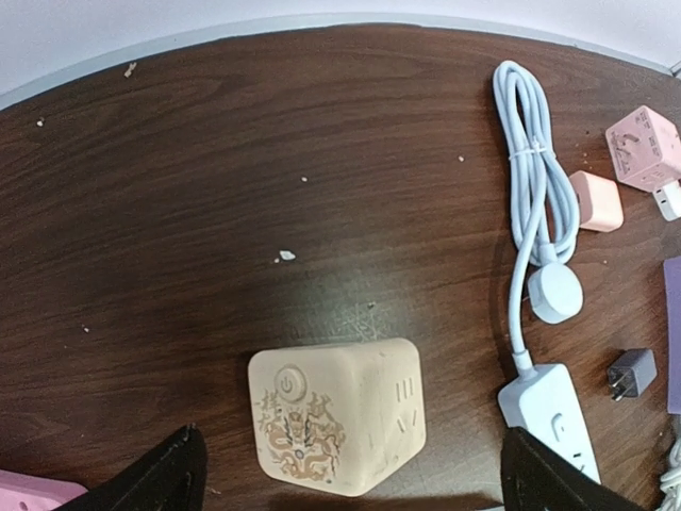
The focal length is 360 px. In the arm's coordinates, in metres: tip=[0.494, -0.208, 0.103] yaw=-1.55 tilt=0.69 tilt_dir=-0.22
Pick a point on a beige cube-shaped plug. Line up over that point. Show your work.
Beige cube-shaped plug: at (338, 417)
Spot straight below the gripper: (341, 434)
Error right in the picture: about -0.001 m
Error up in the picture: about 0.006 m
Picture right, in the arm's axes = (cos(yaw), sin(yaw)) = (cos(-1.55), sin(-1.55)) = (0.021, -1.000)
Picture up, in the arm's axes = (-sin(yaw), cos(yaw)) = (1.000, 0.021)
Move = error right * picture right + error up * picture up = -0.001 * (0.021, -1.000) + 0.006 * (1.000, 0.021) = (0.006, 0.001) m
Goal = tip + move = (0.494, -0.208) + (0.006, 0.001) = (0.500, -0.207) m
Length of the move = sqrt(0.006^2 + 0.001^2) = 0.006 m
Lined up before the move (within 0.02 m)? 0.006 < 0.02, so yes
